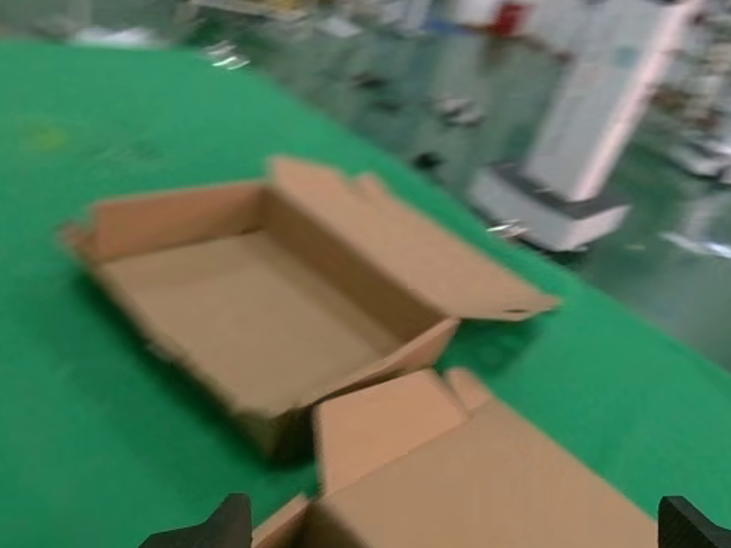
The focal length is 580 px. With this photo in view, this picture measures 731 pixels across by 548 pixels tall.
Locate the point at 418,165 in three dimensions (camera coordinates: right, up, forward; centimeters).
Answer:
(29.5, 59.7, 317.1)

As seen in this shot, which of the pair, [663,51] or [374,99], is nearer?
[663,51]

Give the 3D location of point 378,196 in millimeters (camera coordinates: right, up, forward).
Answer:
(18, 100, 745)

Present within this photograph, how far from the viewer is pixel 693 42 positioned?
491.0 centimetres

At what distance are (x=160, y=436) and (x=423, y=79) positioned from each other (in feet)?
15.470

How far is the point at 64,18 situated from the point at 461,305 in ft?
12.307

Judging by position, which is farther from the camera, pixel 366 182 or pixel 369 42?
pixel 369 42

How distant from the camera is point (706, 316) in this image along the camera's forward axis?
2649mm

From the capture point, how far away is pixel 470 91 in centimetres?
487.4

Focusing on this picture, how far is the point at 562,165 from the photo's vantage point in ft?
8.092

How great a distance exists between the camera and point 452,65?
17.743 feet

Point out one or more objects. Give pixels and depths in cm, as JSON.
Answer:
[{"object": "lid", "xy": [512, 504], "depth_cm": 37.0}, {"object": "empty box", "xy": [252, 295], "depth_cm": 51.8}]

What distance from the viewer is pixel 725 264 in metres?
3.288

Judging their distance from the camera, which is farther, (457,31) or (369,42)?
(457,31)

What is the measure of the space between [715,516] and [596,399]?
0.435 feet

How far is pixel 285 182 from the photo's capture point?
0.602 meters

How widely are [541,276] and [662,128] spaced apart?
17.207 ft

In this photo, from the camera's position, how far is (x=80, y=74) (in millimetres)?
805
